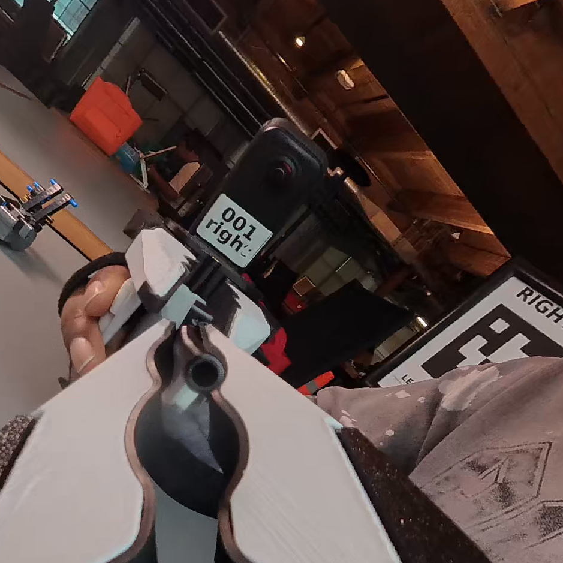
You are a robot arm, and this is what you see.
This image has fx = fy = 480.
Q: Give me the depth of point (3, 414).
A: It's 25.5 cm away.
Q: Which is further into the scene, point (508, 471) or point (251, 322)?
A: Probably point (508, 471).
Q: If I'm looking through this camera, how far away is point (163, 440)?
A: Looks like 34.7 cm.
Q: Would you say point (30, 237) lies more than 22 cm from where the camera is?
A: Yes
